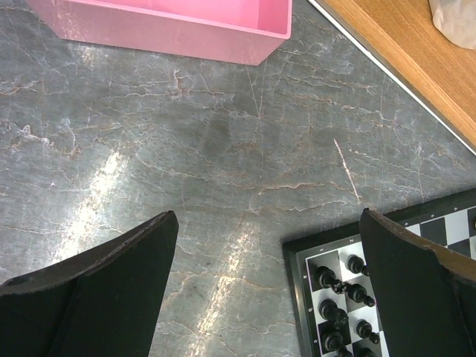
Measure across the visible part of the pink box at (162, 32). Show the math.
True span ≈ 15.7 cm
Edge pixels: (56, 32), (290, 32)
Span in the image = 290 - 56 = 234 px
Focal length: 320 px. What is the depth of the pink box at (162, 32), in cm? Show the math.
Depth = focal length · true span / span in the image = 320 · 15.7 / 234 = 21.5 cm
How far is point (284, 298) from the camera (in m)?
0.298
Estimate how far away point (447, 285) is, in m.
0.076
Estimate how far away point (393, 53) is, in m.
0.303
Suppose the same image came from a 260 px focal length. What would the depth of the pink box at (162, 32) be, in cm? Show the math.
Depth = focal length · true span / span in the image = 260 · 15.7 / 234 = 17.4 cm
